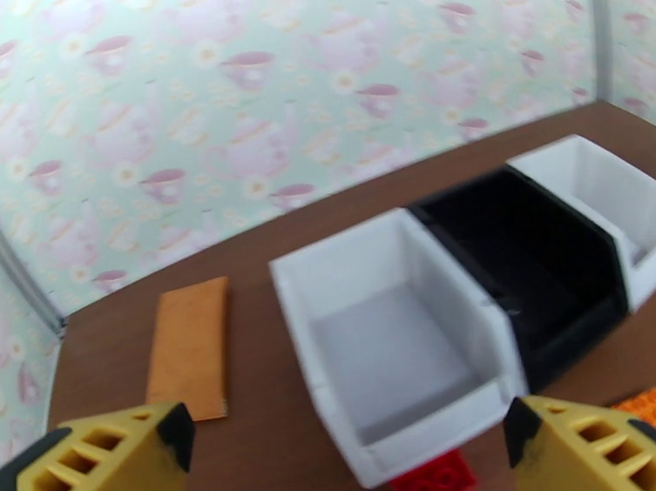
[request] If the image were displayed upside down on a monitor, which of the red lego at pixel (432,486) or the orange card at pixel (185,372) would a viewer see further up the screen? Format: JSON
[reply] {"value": "the red lego"}
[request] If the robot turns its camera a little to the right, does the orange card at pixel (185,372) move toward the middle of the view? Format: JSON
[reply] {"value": "no"}
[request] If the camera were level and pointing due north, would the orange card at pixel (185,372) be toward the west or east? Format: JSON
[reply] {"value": "west"}
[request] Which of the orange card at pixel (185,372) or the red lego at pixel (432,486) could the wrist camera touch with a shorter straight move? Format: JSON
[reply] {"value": "the red lego"}
